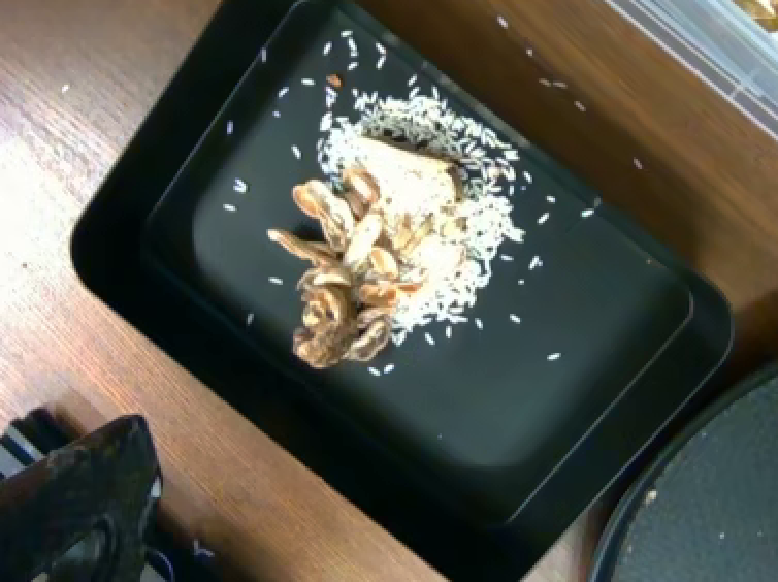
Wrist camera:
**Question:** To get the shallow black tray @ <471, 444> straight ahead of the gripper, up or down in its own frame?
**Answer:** down

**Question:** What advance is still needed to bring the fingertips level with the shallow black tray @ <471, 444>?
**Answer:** ~0.188 m

